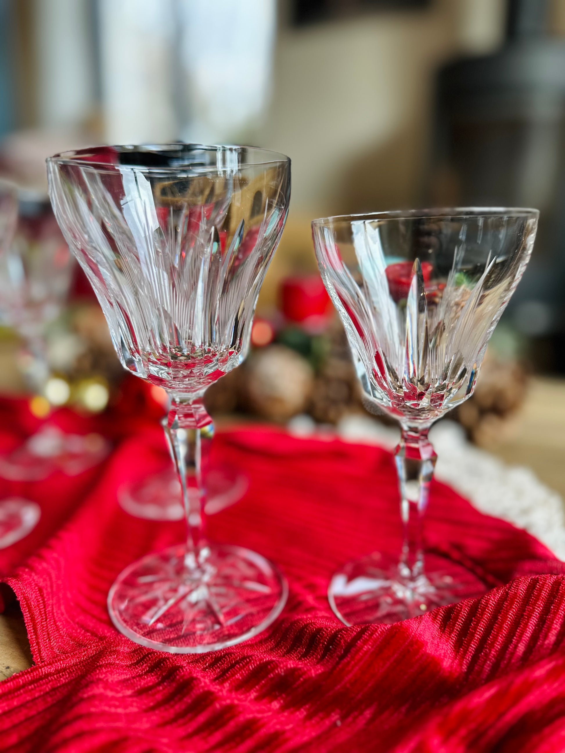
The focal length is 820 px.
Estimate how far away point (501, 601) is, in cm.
27.7
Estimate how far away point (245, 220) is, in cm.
27.8
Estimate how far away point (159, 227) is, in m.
0.272
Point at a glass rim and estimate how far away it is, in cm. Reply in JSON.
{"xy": [163, 146], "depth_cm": 29.0}
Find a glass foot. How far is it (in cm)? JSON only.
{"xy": [196, 598], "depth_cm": 31.4}
